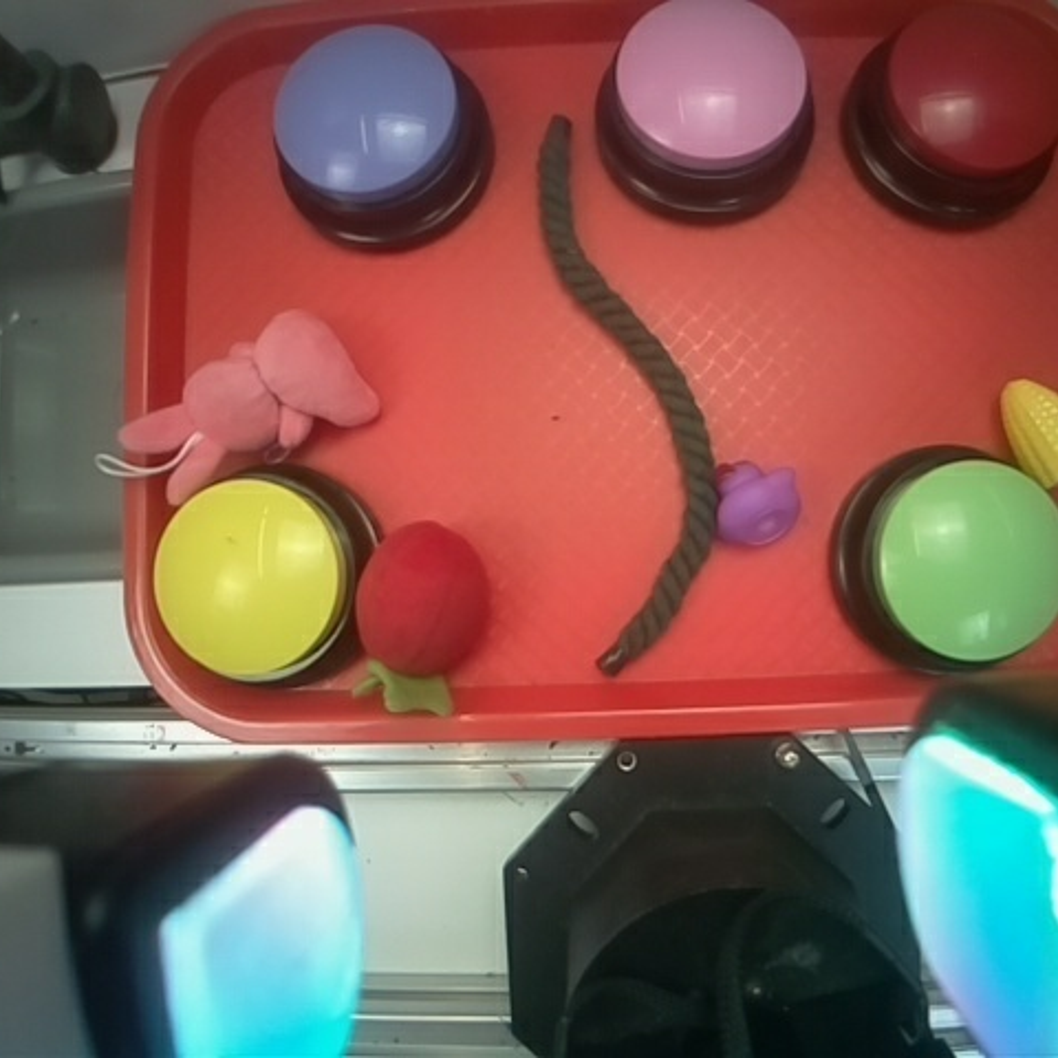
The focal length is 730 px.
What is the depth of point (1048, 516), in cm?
24.4
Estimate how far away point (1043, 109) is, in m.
0.25
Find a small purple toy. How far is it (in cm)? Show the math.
Position in the image: (754, 508)
Edges: (719, 504), (801, 504)
Size in pixels = 801 − 719 = 82 px
Physical size ≈ 3.0 cm
Distance = focal length × physical size ÷ size in pixels = 730 × 3.0 ÷ 82 = 26.7 cm
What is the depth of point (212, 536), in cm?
24.6
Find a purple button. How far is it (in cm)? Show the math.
Position in the image: (371, 120)
Edges: (274, 135), (486, 135)
Size in pixels = 486 − 274 = 212 px
Physical size ≈ 7.7 cm
Distance = focal length × physical size ÷ size in pixels = 730 × 7.7 ÷ 212 = 26.5 cm
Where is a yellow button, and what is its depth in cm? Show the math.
Position in the image: (250, 578)
Edges: (181, 508), (323, 650)
Size in pixels = √((323 − 181)² + (650 − 508)²) = 201 px
Physical size ≈ 7.0 cm
Distance = focal length × physical size ÷ size in pixels = 730 × 7.0 ÷ 201 = 25.4 cm
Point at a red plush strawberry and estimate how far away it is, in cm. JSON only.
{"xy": [424, 602], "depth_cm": 24.1}
